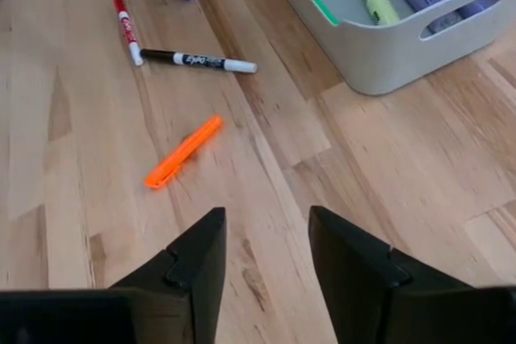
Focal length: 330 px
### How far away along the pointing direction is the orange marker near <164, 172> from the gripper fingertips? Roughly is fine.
16 centimetres or so.

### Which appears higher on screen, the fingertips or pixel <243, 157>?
In the photo, pixel <243, 157> appears higher than the fingertips.

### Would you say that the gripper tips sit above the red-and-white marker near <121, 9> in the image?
No.

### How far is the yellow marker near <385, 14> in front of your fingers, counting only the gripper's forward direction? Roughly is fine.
20 centimetres in the pointing direction.

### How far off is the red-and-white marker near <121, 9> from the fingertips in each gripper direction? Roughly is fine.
Shift 16 centimetres left, 9 centimetres up and 34 centimetres forward.

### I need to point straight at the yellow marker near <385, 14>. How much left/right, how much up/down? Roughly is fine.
Shift 11 centimetres right and 8 centimetres up.

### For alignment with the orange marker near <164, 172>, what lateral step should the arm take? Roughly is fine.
Close to 7 centimetres left.

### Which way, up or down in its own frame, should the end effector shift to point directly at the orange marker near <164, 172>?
In the tool frame, the vertical direction toward the orange marker near <164, 172> is down.

